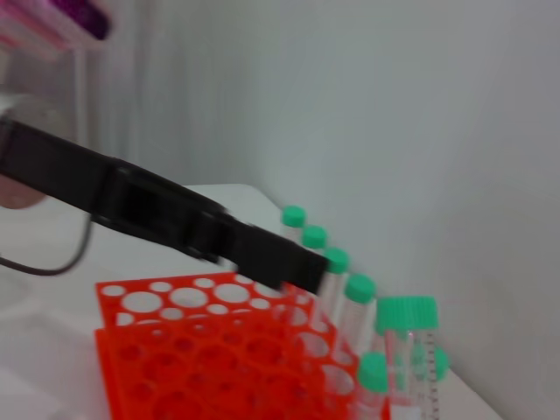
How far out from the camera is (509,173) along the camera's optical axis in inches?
16.62

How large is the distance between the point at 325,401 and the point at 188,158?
714 mm

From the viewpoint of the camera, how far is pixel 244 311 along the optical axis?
1.420 feet

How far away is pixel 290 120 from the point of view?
2.243ft

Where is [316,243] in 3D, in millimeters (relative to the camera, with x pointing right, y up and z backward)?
(24, -25, -411)

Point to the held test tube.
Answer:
[410, 351]

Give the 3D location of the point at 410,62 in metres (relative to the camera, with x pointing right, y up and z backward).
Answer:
(0.116, 0.138, -0.495)

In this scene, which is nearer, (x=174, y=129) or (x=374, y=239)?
(x=374, y=239)

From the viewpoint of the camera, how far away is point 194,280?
445 millimetres

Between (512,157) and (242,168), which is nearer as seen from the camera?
(512,157)

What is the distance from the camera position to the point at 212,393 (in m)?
0.342

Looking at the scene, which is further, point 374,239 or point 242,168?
point 242,168

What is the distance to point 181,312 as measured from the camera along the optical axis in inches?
16.80

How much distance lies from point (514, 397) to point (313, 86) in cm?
38.9

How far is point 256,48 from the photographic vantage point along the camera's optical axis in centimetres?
72.8

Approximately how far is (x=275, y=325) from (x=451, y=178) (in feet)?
0.666

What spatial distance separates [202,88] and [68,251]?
0.438m

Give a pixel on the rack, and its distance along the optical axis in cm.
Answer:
(202, 359), 37.1 cm

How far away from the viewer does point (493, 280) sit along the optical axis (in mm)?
449
